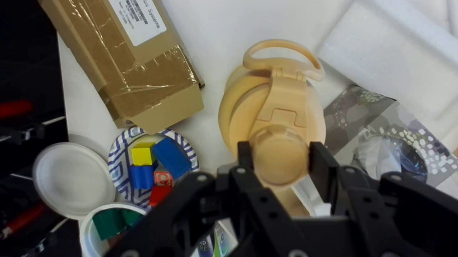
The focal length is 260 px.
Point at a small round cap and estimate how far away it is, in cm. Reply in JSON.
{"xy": [281, 155], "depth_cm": 16.9}
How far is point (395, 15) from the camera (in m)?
0.343
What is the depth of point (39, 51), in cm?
104.5
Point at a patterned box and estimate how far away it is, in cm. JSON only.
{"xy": [379, 123], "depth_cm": 27.3}
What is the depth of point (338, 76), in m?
0.385
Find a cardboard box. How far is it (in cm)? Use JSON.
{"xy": [125, 67], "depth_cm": 35.1}
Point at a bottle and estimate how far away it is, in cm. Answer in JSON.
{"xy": [229, 117], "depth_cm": 21.5}
